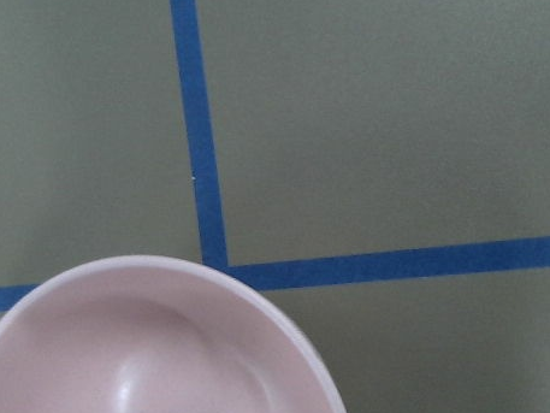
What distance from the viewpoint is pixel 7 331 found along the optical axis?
176mm

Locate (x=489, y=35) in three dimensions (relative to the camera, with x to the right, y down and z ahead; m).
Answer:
(0.074, -0.059, 0.189)

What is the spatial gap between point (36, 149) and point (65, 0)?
62 mm

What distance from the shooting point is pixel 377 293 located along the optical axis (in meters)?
0.199

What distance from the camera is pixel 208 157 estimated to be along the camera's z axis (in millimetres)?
212

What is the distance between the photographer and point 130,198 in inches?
8.65

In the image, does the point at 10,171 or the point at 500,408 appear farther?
the point at 10,171

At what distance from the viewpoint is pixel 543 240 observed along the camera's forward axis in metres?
0.186

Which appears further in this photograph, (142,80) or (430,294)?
(142,80)

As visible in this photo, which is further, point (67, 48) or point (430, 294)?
point (67, 48)

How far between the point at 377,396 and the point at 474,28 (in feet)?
0.439

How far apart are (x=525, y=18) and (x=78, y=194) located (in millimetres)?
179

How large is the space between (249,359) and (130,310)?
0.045 meters

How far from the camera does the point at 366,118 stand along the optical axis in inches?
7.81

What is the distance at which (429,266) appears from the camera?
195 millimetres

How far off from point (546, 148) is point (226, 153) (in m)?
0.113

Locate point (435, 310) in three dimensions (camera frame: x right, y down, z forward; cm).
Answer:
(5.6, 3.6, 19.4)

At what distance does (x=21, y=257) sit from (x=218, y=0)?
0.131 metres

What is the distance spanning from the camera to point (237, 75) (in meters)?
0.209

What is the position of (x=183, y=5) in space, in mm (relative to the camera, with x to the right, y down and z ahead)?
(-35, -78, 214)

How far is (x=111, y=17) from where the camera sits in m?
0.220
